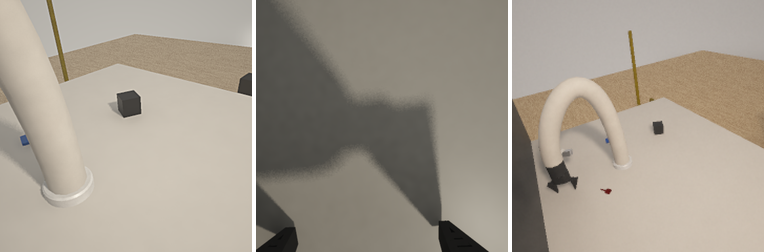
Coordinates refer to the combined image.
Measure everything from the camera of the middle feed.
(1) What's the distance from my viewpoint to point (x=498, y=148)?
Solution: 0.12 m
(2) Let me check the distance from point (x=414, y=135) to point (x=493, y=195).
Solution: 0.05 m
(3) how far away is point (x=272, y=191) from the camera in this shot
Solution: 0.12 m
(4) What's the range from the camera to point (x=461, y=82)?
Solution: 0.11 m
